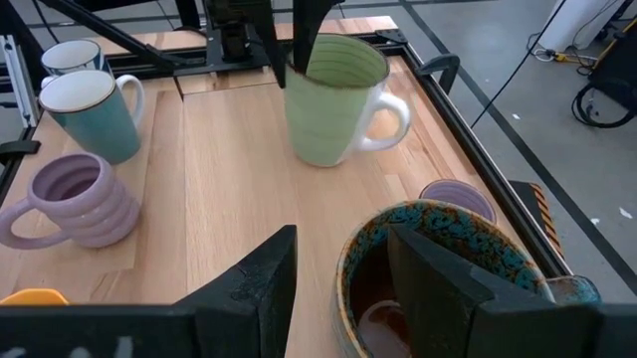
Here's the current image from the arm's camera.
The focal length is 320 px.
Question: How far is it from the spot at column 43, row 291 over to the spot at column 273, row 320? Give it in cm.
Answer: 34.3 cm

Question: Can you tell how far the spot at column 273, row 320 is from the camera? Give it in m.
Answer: 0.071 m

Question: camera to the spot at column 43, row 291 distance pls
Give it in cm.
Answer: 30.1 cm

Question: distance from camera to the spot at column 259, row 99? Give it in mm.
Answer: 399 mm

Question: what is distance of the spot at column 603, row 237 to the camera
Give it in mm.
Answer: 1430 mm

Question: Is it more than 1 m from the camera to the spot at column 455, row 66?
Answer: Nope

